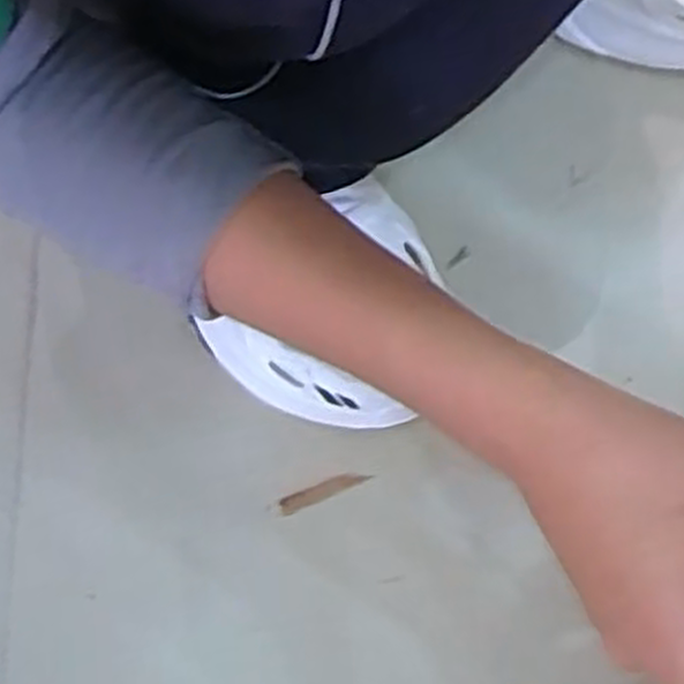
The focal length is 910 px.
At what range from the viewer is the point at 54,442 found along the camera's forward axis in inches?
17.99

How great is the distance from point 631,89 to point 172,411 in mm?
317

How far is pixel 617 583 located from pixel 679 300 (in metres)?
0.26

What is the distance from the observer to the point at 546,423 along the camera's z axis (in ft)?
0.89

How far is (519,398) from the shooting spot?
0.902 ft

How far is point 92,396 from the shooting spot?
1.529 feet

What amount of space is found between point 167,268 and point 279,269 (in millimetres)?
41

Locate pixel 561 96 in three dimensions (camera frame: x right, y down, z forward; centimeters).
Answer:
(12.5, -14.0, 53.3)

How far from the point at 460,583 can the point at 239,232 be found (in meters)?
0.22

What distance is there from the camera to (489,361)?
28.1 cm

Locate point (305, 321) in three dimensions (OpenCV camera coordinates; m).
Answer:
(-0.012, -0.007, 0.304)

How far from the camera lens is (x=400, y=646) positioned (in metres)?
0.43

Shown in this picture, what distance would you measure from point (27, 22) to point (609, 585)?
252 millimetres

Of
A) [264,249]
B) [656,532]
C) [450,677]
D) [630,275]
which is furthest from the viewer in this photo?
[630,275]

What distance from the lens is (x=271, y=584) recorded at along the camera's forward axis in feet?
1.45

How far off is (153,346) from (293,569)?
135mm

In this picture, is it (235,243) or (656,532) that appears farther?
(235,243)

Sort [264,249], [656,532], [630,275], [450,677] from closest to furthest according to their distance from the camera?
1. [656,532]
2. [264,249]
3. [450,677]
4. [630,275]

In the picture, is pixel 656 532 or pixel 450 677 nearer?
pixel 656 532

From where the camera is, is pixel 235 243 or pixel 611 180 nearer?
pixel 235 243

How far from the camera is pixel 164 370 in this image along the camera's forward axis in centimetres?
47.4

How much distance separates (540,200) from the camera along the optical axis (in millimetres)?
509

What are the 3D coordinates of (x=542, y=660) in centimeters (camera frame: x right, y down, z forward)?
(9.6, 15.1, 42.2)
